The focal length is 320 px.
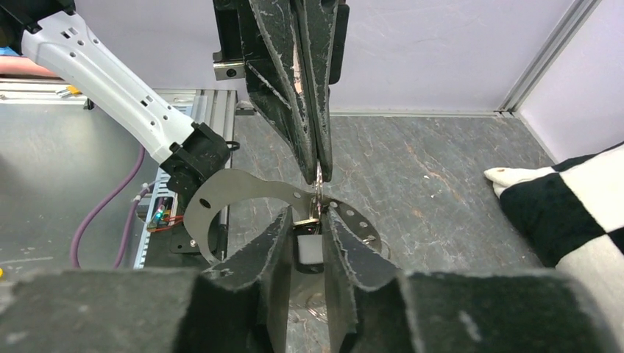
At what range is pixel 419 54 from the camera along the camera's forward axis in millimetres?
718

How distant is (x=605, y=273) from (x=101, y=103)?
0.664 meters

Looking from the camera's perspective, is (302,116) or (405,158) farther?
(405,158)

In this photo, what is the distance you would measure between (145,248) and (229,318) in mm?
501

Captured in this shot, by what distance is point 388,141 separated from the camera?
688mm

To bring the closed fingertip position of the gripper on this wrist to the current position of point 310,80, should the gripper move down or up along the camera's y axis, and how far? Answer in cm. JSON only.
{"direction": "up", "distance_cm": 6.1}

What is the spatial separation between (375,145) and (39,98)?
27.94 inches

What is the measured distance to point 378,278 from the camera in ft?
0.231

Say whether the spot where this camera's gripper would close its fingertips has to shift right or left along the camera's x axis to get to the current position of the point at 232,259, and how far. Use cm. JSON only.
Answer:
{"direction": "left", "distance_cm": 1.9}

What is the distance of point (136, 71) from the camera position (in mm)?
685

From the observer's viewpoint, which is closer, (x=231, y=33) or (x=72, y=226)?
(x=231, y=33)

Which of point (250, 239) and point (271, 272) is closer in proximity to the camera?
point (271, 272)

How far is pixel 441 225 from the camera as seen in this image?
1.853 feet

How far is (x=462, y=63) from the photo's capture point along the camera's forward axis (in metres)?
0.750

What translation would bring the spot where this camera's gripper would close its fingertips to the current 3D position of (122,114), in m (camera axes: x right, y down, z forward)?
(-0.229, -0.094, 0.238)

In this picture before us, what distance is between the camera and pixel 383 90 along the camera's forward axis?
788mm

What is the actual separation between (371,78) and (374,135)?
15.6 cm

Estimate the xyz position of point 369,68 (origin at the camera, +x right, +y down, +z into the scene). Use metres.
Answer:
(0.138, -0.253, 0.737)

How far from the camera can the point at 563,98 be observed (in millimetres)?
717

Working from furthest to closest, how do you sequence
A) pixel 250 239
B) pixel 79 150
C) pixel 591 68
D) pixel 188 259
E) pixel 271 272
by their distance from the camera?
pixel 591 68 > pixel 79 150 > pixel 250 239 > pixel 188 259 > pixel 271 272

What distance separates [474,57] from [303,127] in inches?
29.64

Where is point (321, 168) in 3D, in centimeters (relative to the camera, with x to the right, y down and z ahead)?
(0.5, -0.5, 15.1)

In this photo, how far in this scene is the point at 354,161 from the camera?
0.642m

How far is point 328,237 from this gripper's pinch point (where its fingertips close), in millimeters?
45

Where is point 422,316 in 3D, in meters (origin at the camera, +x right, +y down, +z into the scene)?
(0.011, 0.013, 0.030)

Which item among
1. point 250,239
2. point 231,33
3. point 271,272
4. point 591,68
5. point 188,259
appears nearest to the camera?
point 271,272

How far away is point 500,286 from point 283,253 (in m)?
0.064
